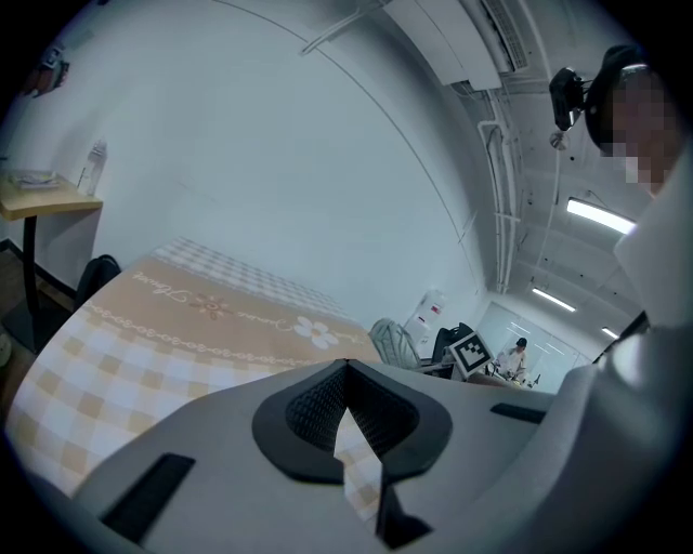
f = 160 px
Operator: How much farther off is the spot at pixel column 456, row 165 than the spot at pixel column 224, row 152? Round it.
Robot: approx. 0.9 meters
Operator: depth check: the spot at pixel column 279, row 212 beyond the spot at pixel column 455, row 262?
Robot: no
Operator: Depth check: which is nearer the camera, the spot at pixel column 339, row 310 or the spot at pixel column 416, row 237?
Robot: the spot at pixel column 339, row 310
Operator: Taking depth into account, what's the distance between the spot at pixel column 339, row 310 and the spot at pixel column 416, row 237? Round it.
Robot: approx. 1.1 meters
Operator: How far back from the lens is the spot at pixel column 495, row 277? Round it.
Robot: approx. 3.4 meters
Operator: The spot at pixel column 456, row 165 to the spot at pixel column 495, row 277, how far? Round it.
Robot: approx. 3.5 meters
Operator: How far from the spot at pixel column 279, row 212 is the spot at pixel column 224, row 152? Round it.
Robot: approx. 0.5 meters
